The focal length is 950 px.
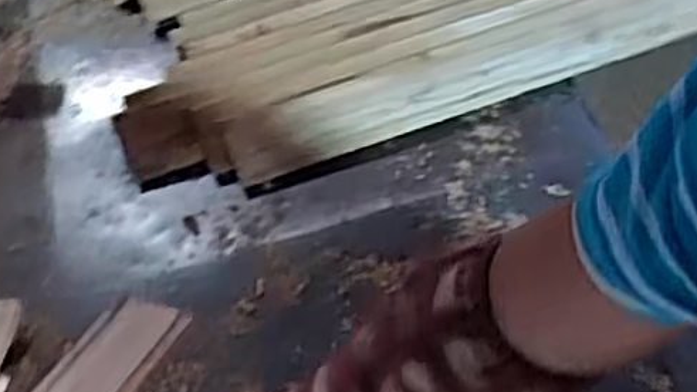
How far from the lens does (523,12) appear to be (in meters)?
0.90

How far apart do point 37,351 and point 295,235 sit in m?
0.24

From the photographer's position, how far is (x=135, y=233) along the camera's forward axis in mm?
886

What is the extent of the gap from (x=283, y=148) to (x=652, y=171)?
58.4 cm

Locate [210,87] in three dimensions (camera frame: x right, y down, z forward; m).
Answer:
(-0.128, -0.102, 0.898)

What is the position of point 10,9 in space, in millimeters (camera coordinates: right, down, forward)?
(-359, -199, 1035)

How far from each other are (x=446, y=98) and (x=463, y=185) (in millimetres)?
87

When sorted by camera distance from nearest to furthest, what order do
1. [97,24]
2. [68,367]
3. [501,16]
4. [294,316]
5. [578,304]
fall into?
[578,304] → [68,367] → [294,316] → [501,16] → [97,24]

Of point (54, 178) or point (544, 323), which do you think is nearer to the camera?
point (544, 323)

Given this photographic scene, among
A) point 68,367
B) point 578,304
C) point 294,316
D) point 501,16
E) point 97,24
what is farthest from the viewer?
point 97,24

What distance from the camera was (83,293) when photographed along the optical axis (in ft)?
2.81

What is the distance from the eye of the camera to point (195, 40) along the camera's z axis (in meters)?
0.93

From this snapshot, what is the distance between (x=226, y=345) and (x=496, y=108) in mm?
334

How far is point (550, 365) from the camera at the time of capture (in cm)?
38.9

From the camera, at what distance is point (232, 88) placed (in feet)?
2.93

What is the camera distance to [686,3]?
901mm

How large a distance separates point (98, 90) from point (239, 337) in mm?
320

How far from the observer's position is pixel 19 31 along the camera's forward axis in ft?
3.32

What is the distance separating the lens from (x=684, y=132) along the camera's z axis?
0.32 metres

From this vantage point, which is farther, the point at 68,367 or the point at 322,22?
the point at 322,22

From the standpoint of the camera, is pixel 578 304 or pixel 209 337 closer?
pixel 578 304

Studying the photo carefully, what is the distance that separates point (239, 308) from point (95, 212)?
0.588 feet

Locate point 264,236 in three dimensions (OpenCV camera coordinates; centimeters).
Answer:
(-7.5, 3.7, 86.7)
